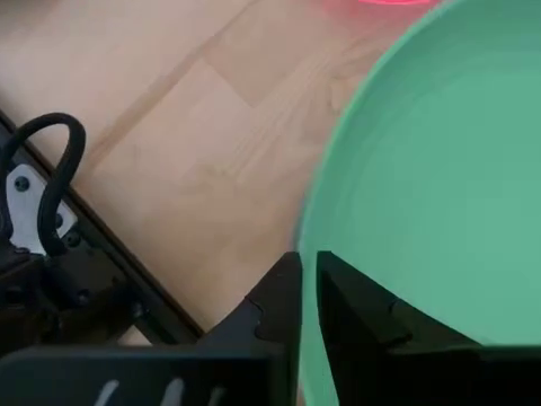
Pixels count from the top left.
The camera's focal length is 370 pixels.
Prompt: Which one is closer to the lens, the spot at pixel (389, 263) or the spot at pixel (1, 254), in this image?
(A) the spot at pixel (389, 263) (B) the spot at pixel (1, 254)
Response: (B)

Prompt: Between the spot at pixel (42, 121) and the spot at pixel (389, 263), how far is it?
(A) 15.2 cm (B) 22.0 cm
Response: (B)

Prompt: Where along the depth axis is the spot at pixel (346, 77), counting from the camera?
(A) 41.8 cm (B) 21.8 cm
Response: (B)

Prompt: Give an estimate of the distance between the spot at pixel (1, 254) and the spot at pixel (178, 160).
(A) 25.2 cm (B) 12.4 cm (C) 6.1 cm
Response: (B)

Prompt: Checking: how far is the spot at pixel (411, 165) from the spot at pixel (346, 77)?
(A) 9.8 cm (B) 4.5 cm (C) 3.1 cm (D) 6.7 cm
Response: (D)

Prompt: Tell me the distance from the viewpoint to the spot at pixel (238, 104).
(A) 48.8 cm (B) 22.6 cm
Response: (B)

